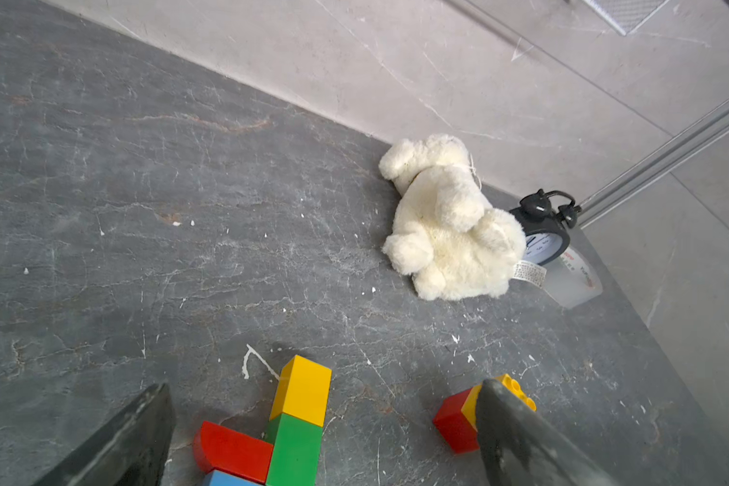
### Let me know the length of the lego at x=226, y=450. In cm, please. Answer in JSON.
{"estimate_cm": 4.8}

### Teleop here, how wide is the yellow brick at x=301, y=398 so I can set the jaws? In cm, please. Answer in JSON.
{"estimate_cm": 3.7}

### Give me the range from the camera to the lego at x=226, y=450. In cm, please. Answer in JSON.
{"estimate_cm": 19.6}

